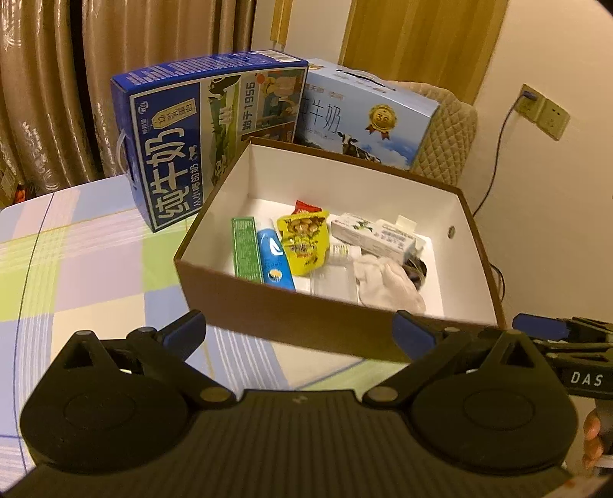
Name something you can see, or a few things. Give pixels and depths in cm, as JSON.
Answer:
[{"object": "counter", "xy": [77, 249], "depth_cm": 34.5}, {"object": "brown box", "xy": [291, 326], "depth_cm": 27.8}]

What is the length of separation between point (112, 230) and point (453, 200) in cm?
54.6

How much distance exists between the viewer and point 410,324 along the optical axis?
0.375 feet

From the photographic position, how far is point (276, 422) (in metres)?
0.051

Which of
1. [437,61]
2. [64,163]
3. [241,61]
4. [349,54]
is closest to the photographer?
[241,61]

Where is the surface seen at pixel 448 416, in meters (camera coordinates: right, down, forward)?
(0.032, 0.038, 0.048)

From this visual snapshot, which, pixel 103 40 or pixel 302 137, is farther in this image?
pixel 103 40

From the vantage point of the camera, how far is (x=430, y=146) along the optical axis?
695 mm

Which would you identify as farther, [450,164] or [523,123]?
[450,164]

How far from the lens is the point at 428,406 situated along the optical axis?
0.052 m

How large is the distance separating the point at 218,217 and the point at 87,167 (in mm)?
1299

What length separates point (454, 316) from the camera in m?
0.343

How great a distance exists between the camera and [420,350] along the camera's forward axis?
0.342 feet

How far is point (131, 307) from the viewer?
1.020 feet

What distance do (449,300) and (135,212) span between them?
50.9cm

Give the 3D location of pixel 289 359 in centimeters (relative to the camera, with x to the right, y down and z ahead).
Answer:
(-1.2, 13.3, 30.9)

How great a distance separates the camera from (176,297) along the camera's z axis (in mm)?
336

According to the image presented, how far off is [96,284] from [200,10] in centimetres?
117.1
